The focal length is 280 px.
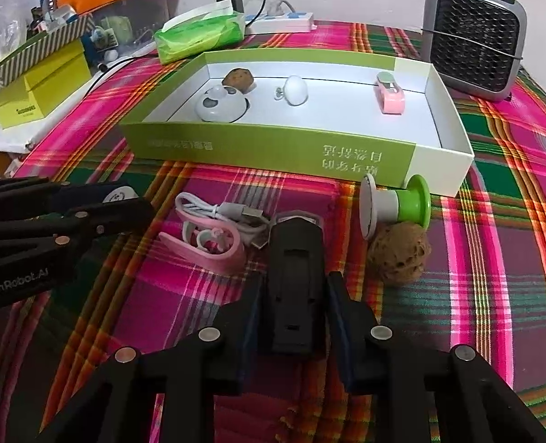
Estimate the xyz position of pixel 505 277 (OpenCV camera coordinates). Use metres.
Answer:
(0.128, 0.033, 0.114)

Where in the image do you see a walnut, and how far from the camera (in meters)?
(400, 253), 0.107 meters

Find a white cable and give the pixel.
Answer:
(232,211)

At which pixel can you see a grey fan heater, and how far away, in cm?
(475, 37), 18.0 cm

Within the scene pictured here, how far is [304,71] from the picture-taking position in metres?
0.25

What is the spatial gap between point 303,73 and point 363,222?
0.19 metres

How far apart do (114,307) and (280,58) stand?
25.9 cm

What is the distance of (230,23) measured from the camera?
1.103 ft

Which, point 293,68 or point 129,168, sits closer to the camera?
point 129,168

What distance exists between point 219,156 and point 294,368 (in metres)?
0.14

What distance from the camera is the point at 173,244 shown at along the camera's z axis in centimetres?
13.6

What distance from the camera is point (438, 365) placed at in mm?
62

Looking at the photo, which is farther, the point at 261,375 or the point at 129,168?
the point at 129,168

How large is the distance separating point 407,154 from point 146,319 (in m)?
0.16

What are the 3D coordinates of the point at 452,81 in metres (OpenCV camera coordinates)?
(0.195, -0.153, 0.233)

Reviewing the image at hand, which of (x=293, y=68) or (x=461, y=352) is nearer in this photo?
(x=461, y=352)

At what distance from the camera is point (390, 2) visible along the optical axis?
0.40 metres

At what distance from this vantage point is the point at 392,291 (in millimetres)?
123

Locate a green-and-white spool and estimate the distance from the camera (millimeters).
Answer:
(398,203), 124 millimeters

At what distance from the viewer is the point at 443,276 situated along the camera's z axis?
0.403ft

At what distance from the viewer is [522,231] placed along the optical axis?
0.13 metres
